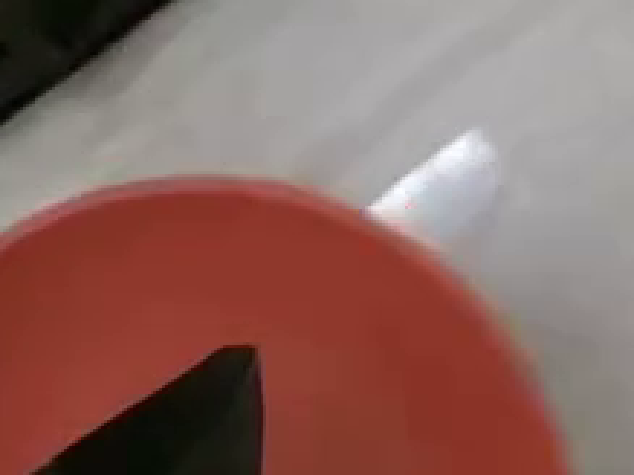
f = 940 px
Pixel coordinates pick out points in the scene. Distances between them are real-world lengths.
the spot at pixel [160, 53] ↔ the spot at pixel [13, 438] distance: 113 millimeters
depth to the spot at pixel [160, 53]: 271 millimeters
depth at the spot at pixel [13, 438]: 249 millimeters
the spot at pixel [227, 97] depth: 266 millimeters
